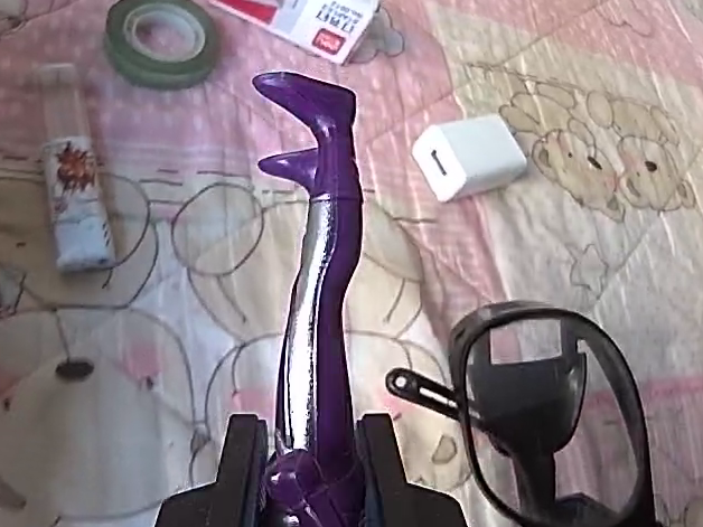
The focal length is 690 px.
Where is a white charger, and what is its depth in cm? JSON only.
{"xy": [465, 158], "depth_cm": 28.5}
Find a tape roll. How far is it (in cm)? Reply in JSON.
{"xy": [159, 41], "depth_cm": 26.7}
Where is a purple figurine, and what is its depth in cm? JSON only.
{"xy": [315, 501], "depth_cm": 9.7}
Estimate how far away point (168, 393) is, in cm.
21.7
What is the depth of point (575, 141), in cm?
35.1
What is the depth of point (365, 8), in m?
0.277
